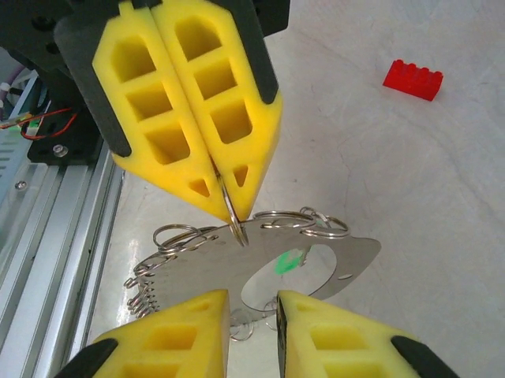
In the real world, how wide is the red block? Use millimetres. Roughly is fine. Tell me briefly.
Looks like 34 millimetres.
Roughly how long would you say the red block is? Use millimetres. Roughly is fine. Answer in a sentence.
It measures roughly 62 millimetres.
